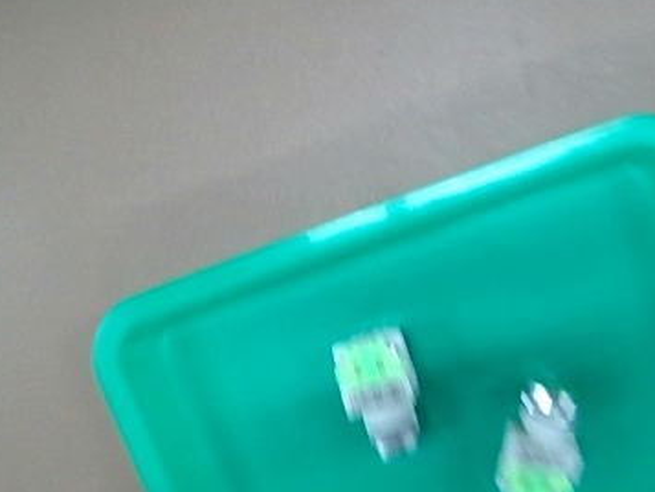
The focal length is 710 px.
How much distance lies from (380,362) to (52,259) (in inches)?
7.81

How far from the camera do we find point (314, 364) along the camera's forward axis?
1.305 ft

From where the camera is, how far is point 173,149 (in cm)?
39.9

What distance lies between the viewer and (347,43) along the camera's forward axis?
37.5 centimetres

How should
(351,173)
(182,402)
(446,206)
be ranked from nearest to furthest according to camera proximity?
(446,206)
(351,173)
(182,402)

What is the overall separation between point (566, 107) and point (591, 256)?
0.255 feet

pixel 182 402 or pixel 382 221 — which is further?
pixel 182 402

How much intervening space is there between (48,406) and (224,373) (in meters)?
0.111

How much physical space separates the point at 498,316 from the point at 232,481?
0.183 m

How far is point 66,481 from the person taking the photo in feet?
1.429

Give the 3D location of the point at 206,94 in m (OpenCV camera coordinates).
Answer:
(-0.063, -0.080, 0.392)

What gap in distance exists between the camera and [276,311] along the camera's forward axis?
0.398 meters

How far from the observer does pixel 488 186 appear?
0.345 meters

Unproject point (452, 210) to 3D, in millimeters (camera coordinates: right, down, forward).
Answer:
(63, -18, 358)

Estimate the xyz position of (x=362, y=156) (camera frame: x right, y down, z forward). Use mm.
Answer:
(19, -47, 380)

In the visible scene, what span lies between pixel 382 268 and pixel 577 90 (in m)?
0.136

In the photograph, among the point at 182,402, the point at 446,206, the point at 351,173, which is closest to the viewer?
the point at 446,206

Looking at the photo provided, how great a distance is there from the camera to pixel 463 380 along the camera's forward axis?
38.3 cm

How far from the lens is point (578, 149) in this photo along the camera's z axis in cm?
33.4

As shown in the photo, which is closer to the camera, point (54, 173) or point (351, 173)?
point (351, 173)

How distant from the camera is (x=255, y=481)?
1.355 ft

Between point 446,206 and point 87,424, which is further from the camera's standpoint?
point 87,424

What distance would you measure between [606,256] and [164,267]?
24.1 centimetres
